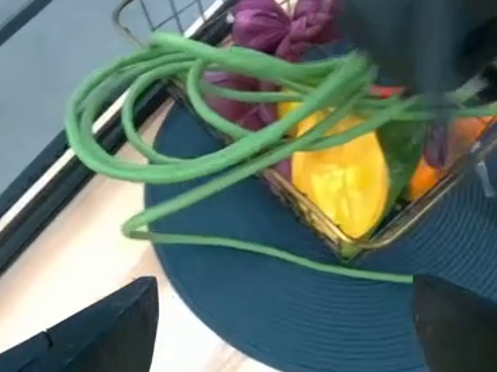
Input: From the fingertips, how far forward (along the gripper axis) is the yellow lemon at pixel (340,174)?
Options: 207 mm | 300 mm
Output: 207 mm
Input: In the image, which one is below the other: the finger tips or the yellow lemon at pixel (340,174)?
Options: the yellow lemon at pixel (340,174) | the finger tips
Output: the finger tips
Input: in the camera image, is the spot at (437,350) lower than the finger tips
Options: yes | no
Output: yes
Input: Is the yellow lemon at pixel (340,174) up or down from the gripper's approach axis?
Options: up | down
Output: down
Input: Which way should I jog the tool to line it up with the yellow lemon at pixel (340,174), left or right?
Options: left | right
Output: right
